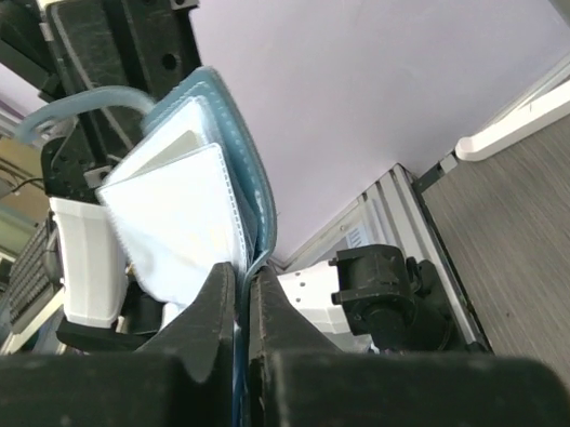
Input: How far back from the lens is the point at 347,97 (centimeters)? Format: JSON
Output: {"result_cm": 68.7}
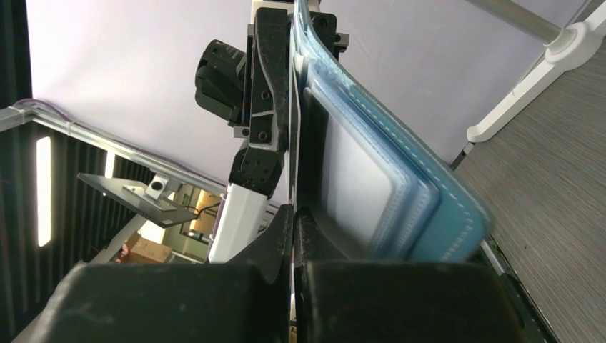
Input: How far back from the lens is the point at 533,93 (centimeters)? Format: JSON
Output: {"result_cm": 46.3}
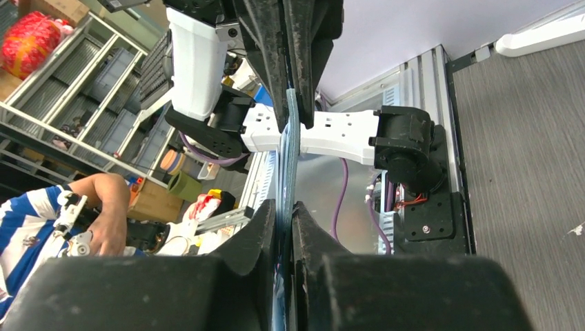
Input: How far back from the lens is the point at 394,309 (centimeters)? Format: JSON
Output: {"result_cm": 3.0}
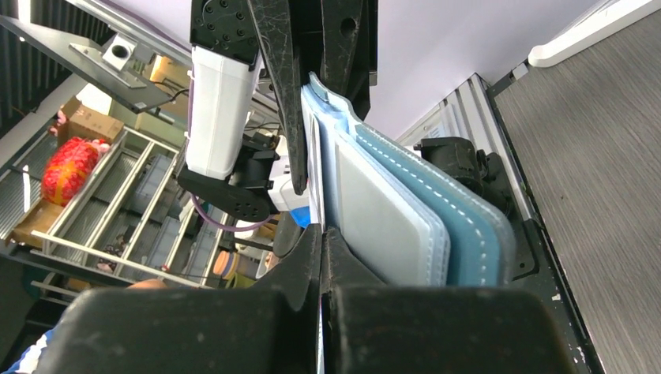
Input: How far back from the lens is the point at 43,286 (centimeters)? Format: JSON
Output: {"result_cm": 328.9}
